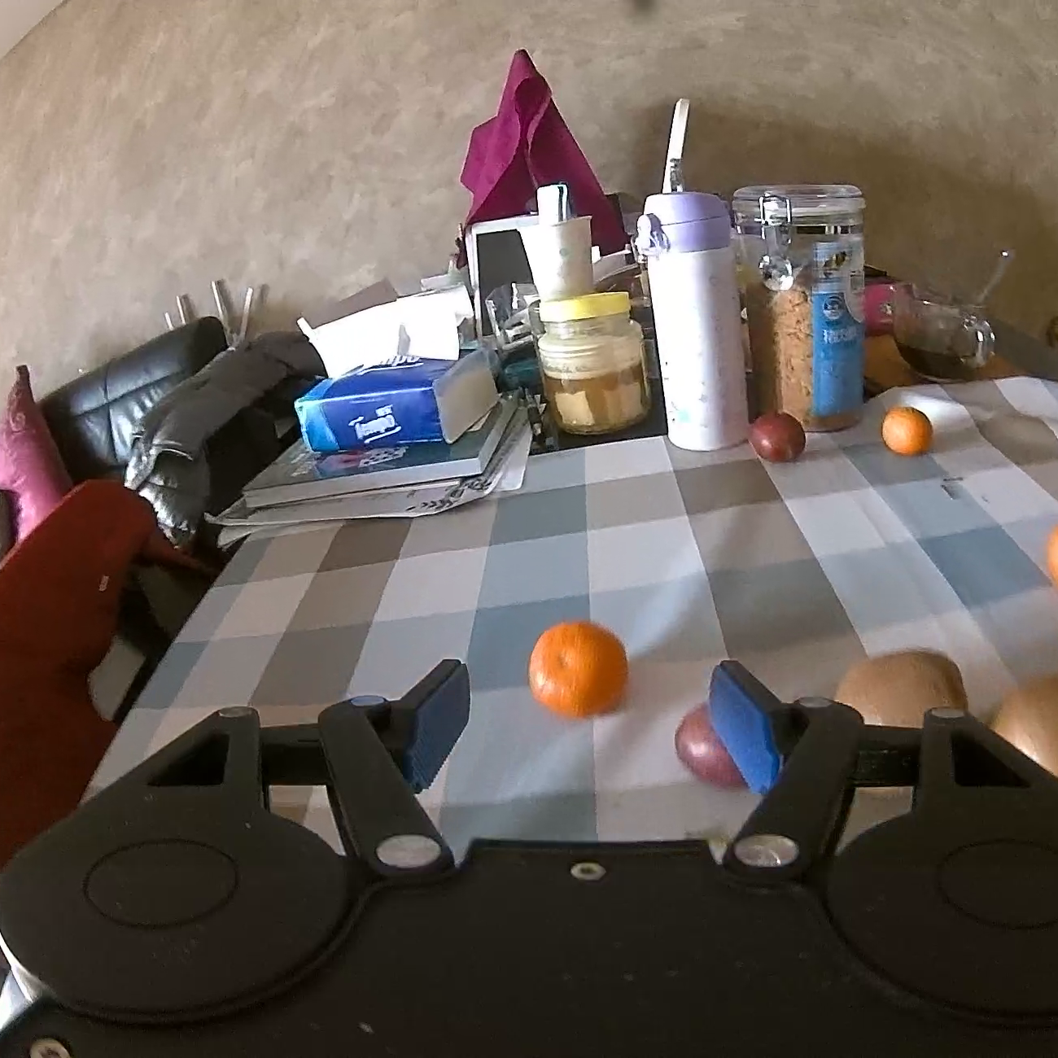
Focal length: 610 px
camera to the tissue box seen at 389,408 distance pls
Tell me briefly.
The camera sees the tissue box seen at 389,408 at a depth of 48 cm.
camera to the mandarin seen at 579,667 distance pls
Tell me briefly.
The camera sees the mandarin seen at 579,667 at a depth of 24 cm.
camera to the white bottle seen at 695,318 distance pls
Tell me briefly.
The camera sees the white bottle seen at 695,318 at a depth of 40 cm.
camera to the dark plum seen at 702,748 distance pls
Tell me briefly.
The camera sees the dark plum seen at 702,748 at a depth of 20 cm.
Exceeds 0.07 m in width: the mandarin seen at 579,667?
No.
